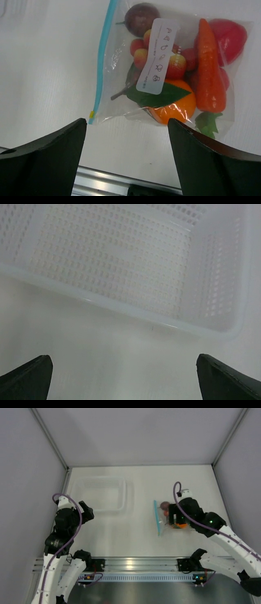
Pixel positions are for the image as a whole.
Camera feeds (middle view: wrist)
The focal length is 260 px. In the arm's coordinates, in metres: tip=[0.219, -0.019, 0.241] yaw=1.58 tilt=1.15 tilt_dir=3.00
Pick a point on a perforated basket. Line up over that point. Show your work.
Perforated basket: pixel (222, 270)
Where the gripper would land: (75, 380)
Offset right in the image ≈ 0.208 m
Offset up in the image ≈ 0.165 m
Image right, in the arm's axes = (cos(yaw), sin(yaw)) = (cos(1.58), sin(1.58)) = (-0.009, 1.000)
Image up, in the arm's axes = (-sin(yaw), cos(yaw)) = (-1.000, -0.009)
Move = offset right × image right + offset up × image up = 0.208 × (-0.009, 1.000) + 0.165 × (-1.000, -0.009) = (-0.167, 0.207) m
Goal = tip + move = (0.219, -0.019) + (-0.167, 0.207) = (0.052, 0.188) m
Length of the move = √((-0.167)² + 0.207²) = 0.266 m
Lined up before moving (within 0.02 m)? 0.266 ≥ 0.02, so no
